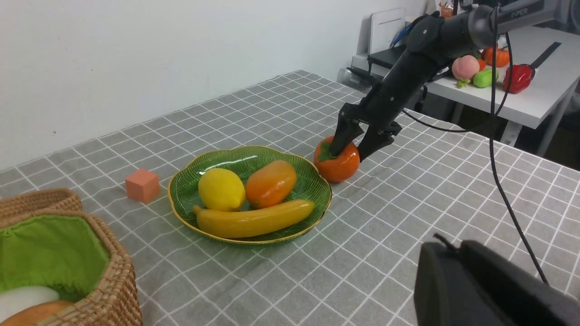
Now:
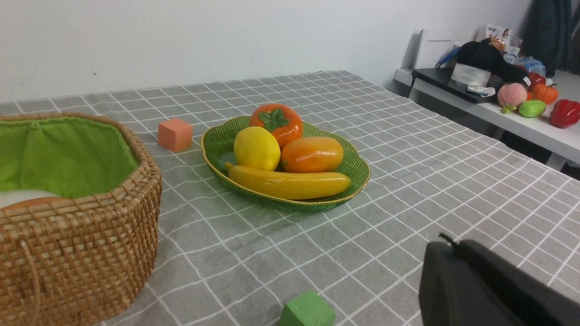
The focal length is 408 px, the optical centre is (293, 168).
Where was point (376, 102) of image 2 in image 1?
[335, 101]
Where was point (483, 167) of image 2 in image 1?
[439, 156]
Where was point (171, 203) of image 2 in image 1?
[149, 261]
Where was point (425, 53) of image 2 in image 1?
[377, 36]
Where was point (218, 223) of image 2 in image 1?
[195, 274]
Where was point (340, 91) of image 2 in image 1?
[299, 95]
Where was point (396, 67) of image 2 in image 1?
[352, 54]
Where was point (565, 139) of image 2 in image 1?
[519, 105]
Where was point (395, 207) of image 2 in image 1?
[359, 219]
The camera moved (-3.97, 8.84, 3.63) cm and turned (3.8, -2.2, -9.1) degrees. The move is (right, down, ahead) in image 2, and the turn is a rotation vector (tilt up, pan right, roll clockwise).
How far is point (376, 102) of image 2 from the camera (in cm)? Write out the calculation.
Same point in image 1: (335, 101)
Lens distortion: small
With the camera's turn undone = (335, 101) rotated by (-3.8, 2.2, 9.1) degrees = (358, 137)
Parallax in y = 137 - 102 = 35 px
Pixels from centre = 137 - 168 = -31 px
Depth = (focal length * move down - pixels from centre * move ahead) / parallax = (408 * 8.84 - (-31) * 3.63) / 35 = (3606.72 - (-112.53)) / 35 = 3719.25 / 35 = 106.3 cm
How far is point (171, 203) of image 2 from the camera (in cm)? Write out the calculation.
Same point in image 1: (149, 261)
Lens distortion: small
With the camera's turn undone = (149, 261) rotated by (-3.8, 2.2, 9.1) degrees = (149, 265)
Parallax in y = 265 - 203 = 62 px
Pixels from centre = 265 - 168 = 97 px
Depth = (focal length * move down - pixels from centre * move ahead) / parallax = (408 * 8.84 - 97 * 3.63) / 62 = (3606.72 - 352.11) / 62 = 3254.61 / 62 = 52.5 cm
